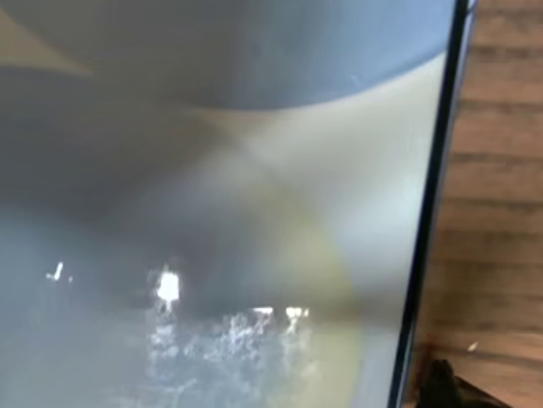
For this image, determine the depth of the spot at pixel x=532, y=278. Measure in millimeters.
94 millimeters

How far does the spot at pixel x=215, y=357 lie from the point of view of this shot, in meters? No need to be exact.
0.09 meters

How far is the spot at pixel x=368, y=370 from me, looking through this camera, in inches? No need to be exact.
4 inches

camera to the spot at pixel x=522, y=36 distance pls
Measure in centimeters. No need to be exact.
7 centimeters

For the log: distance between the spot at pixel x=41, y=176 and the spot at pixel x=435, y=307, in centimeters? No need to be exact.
7 centimeters

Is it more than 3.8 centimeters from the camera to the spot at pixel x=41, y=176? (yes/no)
yes

